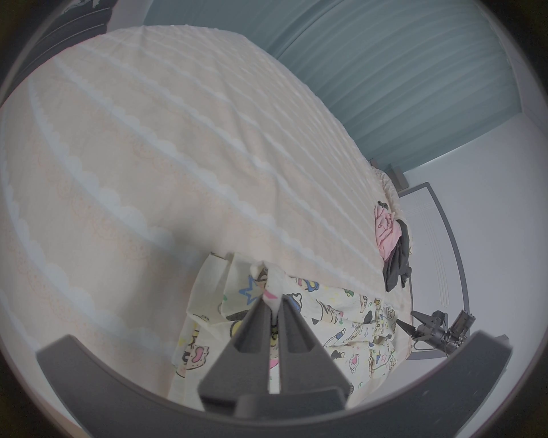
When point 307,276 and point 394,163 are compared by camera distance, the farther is point 394,163.
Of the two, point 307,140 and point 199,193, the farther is point 307,140.
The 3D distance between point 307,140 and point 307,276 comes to 33 cm.
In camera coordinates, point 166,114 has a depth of 13 cm.
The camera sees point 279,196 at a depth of 21 cm.
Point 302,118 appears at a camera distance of 41 cm.
